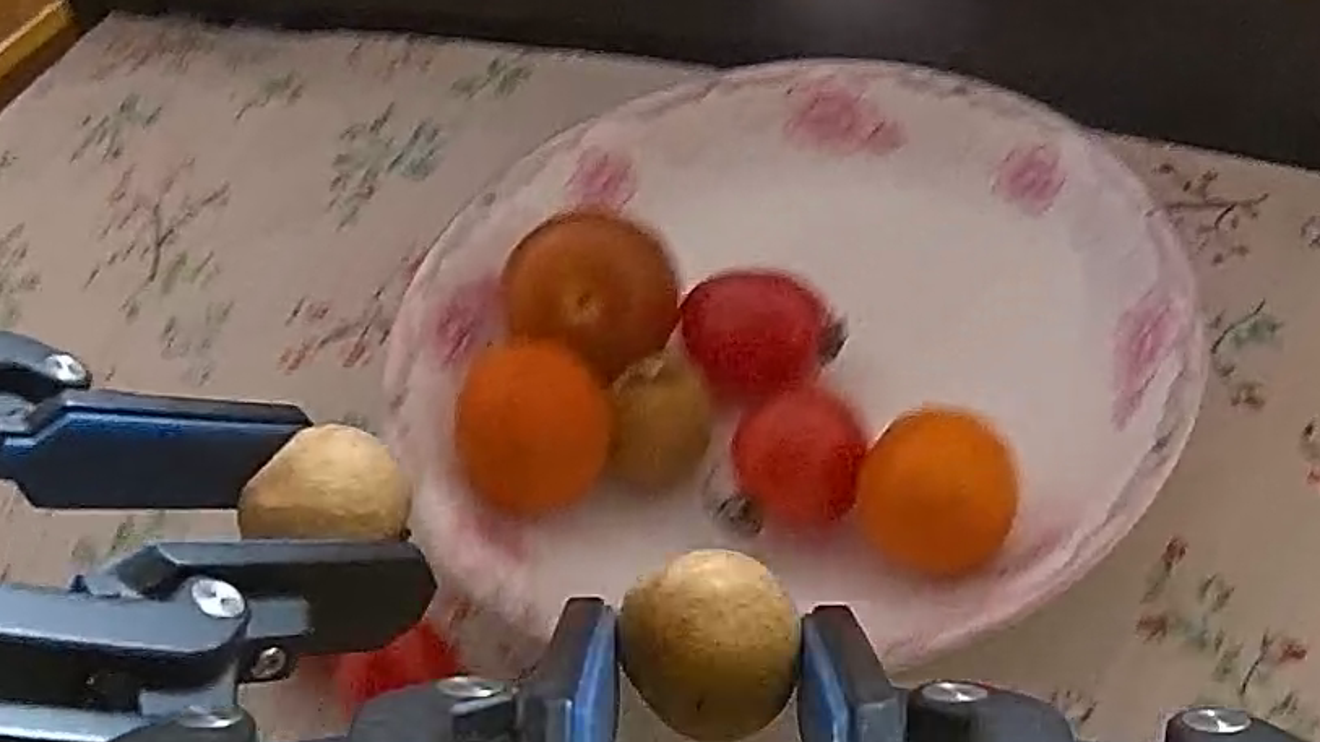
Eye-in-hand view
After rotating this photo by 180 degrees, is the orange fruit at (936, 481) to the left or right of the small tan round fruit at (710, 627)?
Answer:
left
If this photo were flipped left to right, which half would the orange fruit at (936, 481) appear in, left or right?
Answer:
left
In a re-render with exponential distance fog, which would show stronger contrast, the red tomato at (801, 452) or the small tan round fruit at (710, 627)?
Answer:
the small tan round fruit
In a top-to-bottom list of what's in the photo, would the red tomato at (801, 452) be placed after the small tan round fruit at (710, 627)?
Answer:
no
